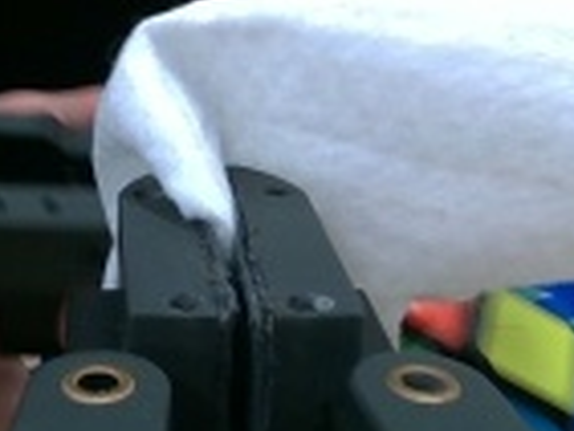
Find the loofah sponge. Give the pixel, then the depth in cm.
No loofah sponge in view, so I can't say.
